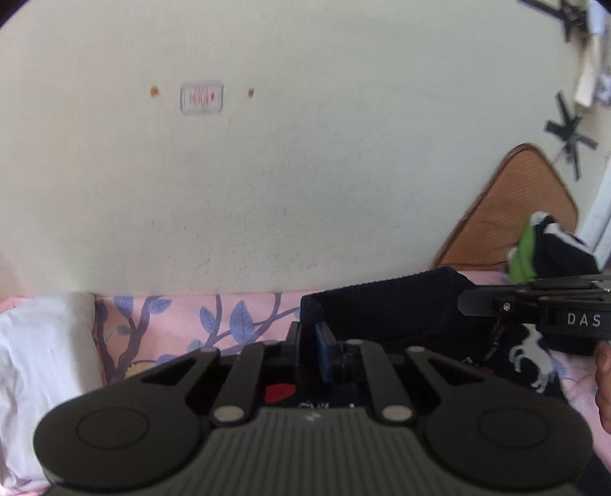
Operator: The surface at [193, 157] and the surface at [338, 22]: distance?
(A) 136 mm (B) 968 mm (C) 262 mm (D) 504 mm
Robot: A
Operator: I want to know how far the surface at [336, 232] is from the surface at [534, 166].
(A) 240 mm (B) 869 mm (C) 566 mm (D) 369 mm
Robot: A
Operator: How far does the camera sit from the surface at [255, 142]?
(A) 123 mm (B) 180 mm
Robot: B
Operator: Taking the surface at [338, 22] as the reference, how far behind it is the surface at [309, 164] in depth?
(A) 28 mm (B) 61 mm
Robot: B
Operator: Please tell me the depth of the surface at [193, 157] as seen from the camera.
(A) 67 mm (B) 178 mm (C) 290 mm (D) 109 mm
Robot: B
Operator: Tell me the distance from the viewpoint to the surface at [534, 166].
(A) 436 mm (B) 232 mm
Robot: B
